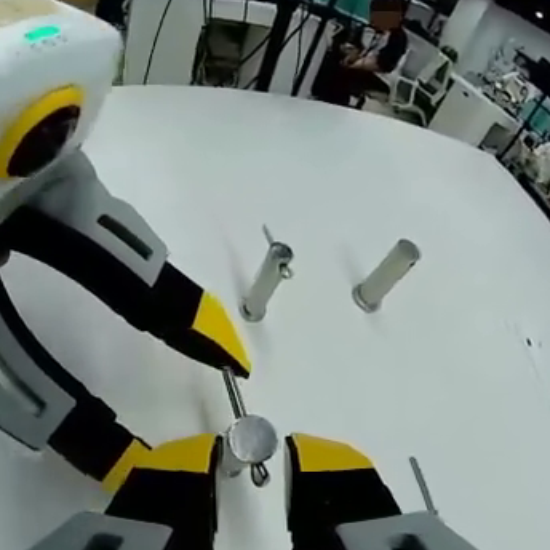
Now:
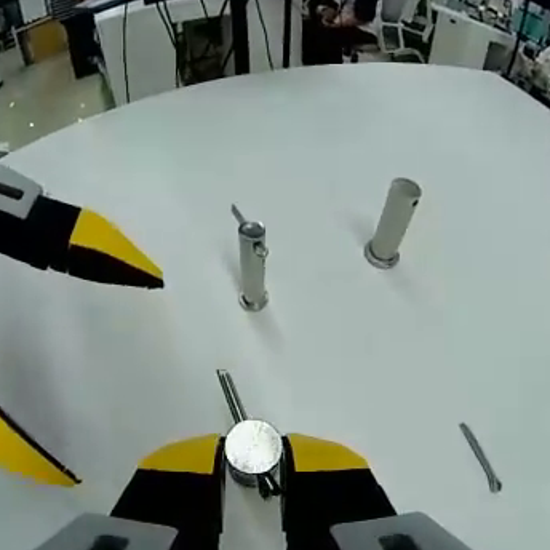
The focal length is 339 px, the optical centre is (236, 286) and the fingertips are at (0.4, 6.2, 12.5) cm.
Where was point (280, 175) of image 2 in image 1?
[293, 202]
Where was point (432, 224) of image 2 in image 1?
[417, 284]
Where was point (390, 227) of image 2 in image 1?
[383, 279]
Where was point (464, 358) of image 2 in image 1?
[421, 403]
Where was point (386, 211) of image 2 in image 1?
[383, 264]
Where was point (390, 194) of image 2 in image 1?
[393, 251]
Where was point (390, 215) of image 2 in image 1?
[386, 268]
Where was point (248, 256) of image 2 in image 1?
[269, 273]
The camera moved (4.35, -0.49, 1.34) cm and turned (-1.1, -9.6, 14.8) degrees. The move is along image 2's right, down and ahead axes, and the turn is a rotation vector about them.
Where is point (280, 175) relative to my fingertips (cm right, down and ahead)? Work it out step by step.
Same point in image 1: (293, 202)
Lens distortion: small
With the camera's turn undone = (293, 202) rotated by (1.1, 9.6, -14.8) degrees = (328, 172)
Disparity in x = 328 - 280 = 48 px
Pixels from centre = 328 - 236 = 92 px
Depth = (focal length × move right - pixels from centre × move ahead) / disparity = (339 × 4.35 - 92 × 1.34) / 48 = (1474.65 - 123.28) / 48 = 1351.37 / 48 = 28.2 cm
Right of the camera ≈ 3.9 cm
Down from the camera ≈ -9.7 cm
Offset = (right, down, depth) - fingertips = (3.9, -9.7, 28.2) - (0.4, 6.2, 12.5) = (3.5, -15.9, 15.7) cm
Between the fingers? no
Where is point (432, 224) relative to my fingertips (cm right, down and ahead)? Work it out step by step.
Same point in image 1: (417, 284)
Lens distortion: too large to triangulate
Estimated depth ≈ 24.8 cm
Right of the camera ≈ 16.6 cm
Down from the camera ≈ -5.2 cm
Offset = (right, down, depth) - fingertips = (16.6, -5.2, 24.8) - (0.4, 6.2, 12.5) = (16.2, -11.4, 12.3) cm
Between the fingers? no
